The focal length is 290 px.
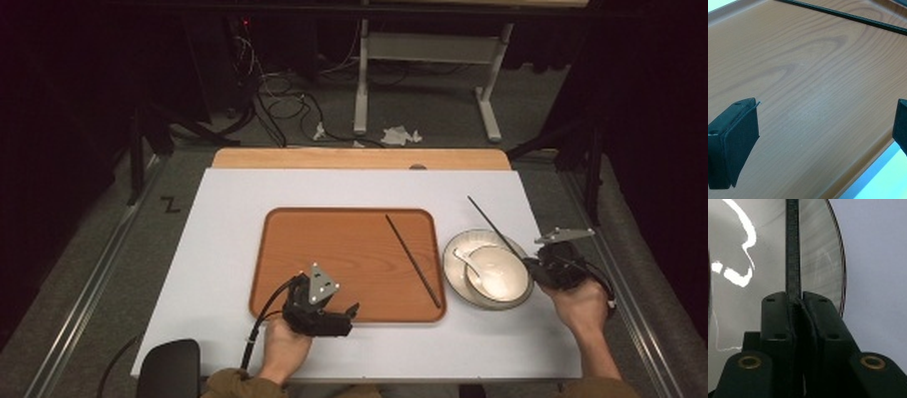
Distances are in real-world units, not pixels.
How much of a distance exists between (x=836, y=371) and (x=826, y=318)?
0.056 ft

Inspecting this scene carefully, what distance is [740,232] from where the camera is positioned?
14.1cm

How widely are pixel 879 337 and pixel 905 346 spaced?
0.014m

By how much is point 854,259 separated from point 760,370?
11.1 cm

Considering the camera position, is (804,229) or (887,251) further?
(887,251)

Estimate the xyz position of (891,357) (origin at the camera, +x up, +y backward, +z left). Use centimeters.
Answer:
(-3.0, -15.3, -4.2)

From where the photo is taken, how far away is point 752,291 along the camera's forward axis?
135 millimetres

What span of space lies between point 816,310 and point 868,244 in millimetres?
89

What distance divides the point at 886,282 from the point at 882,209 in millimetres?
47

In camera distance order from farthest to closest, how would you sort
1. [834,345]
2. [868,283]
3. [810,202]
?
[868,283] > [810,202] > [834,345]

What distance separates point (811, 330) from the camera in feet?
0.283

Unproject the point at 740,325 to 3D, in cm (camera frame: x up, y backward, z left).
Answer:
(-1.2, -13.0, 3.1)

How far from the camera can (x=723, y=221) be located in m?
0.141

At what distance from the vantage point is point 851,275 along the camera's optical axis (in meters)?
0.162

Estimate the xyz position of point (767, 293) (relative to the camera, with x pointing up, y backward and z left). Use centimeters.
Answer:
(0.2, -13.7, 1.9)

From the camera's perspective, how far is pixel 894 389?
0.064 meters

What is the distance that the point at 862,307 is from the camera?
15.8 centimetres

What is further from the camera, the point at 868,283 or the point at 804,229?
the point at 868,283

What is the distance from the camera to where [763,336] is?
0.078 metres

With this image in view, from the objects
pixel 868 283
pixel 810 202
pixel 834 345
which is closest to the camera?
pixel 834 345

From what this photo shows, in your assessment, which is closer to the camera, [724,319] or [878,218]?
[724,319]

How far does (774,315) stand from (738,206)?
0.079 meters

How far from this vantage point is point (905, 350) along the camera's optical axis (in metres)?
0.156
